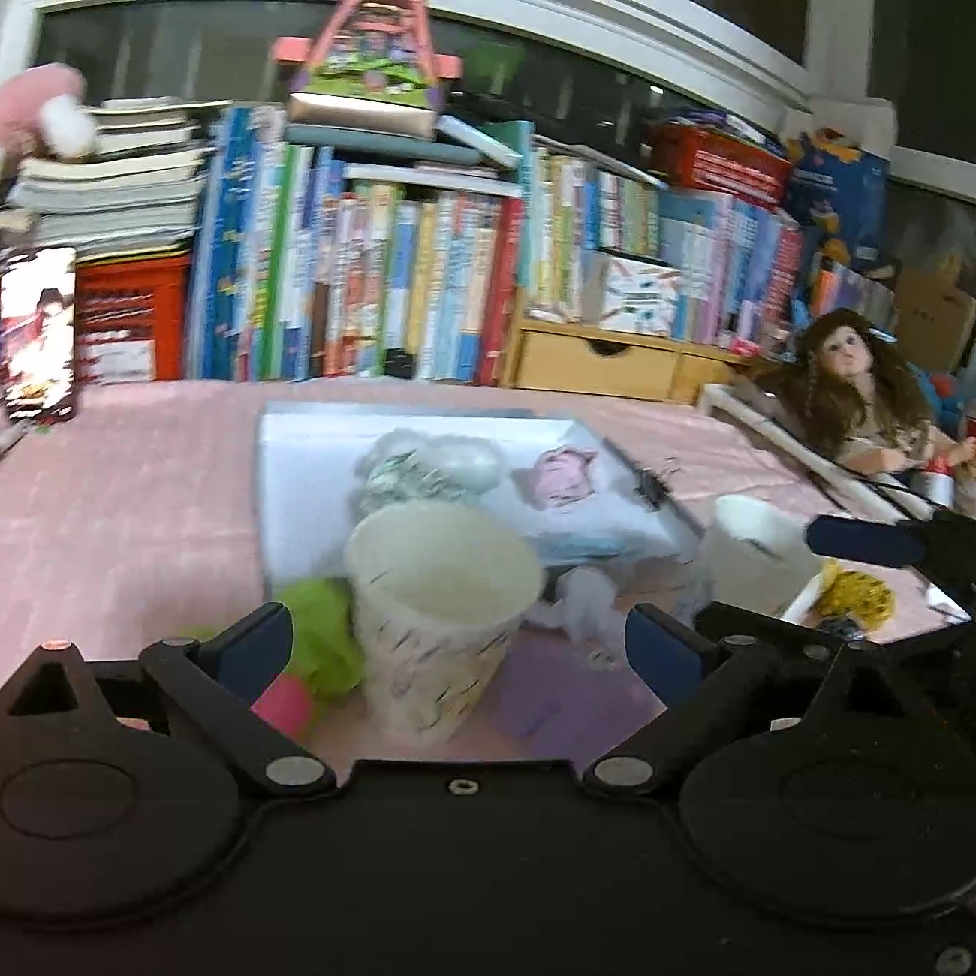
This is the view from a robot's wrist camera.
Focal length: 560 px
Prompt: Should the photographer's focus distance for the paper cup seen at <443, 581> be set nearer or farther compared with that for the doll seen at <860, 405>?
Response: nearer

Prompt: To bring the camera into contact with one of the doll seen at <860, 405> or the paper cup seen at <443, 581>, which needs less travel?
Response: the paper cup

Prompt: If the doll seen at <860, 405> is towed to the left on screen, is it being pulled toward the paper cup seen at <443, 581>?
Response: yes

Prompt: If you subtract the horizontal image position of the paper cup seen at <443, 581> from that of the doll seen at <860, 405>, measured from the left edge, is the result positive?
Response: yes

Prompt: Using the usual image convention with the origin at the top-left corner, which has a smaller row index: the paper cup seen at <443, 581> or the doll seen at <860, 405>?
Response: the doll

